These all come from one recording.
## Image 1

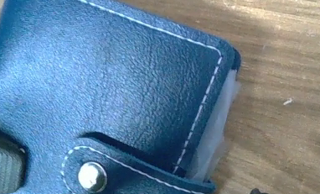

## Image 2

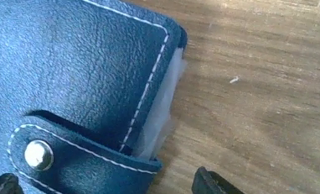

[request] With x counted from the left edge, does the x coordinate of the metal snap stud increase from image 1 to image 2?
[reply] no
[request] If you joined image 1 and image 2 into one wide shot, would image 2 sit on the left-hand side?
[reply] no
